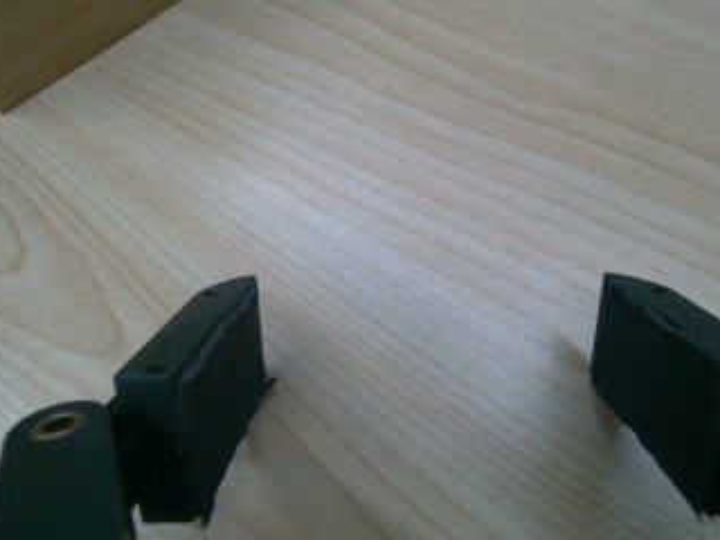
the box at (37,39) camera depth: 5.7 inches
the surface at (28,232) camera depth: 5.0 inches
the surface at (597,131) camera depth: 5.4 inches
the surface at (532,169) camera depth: 5.1 inches
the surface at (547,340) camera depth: 4.2 inches
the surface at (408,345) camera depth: 4.2 inches
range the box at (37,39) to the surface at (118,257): 3.0 inches
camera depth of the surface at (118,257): 4.8 inches
